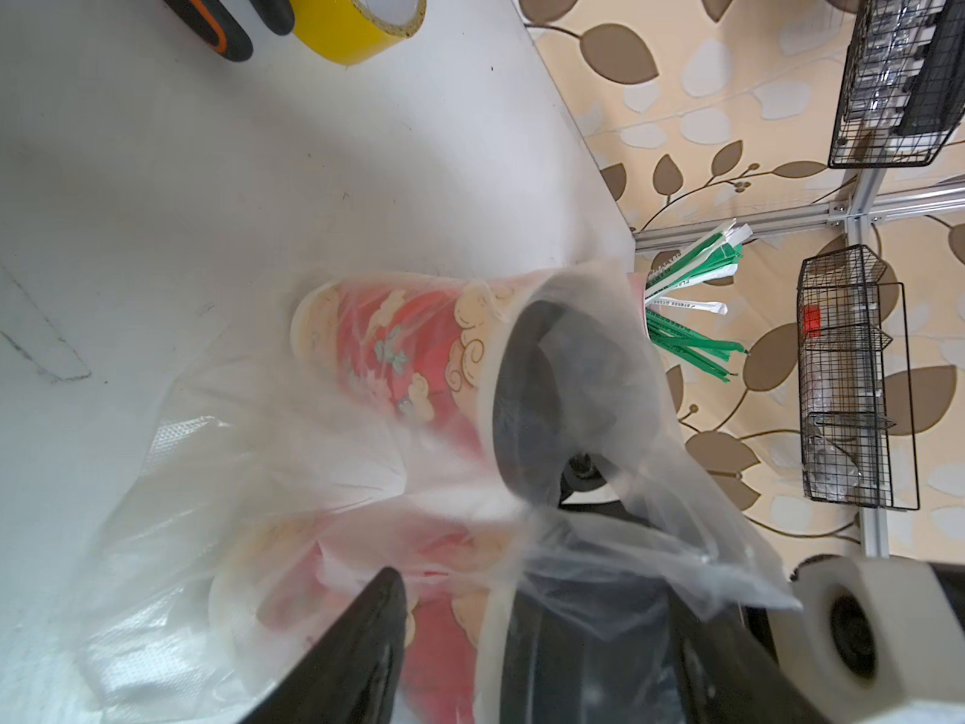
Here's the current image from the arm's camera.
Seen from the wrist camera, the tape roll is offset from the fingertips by 111 mm to the left.
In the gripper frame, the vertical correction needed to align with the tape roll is 142 mm up.
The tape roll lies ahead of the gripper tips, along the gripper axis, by 222 mm.
